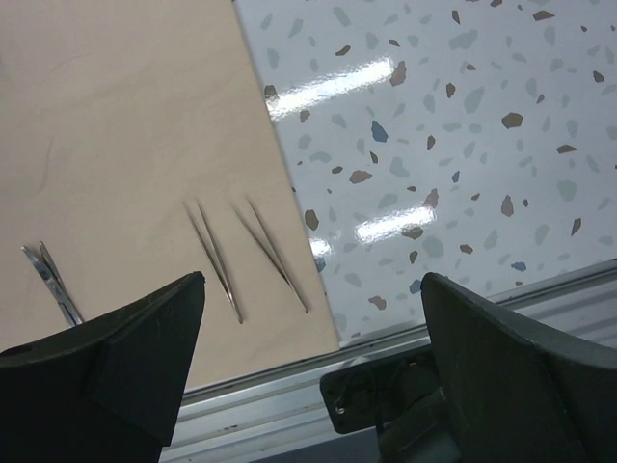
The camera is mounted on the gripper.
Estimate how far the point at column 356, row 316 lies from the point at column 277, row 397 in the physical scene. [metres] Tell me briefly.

That's roughly 0.125 m.

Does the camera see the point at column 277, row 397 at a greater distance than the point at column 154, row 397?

yes

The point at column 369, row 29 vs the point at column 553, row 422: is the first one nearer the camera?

no

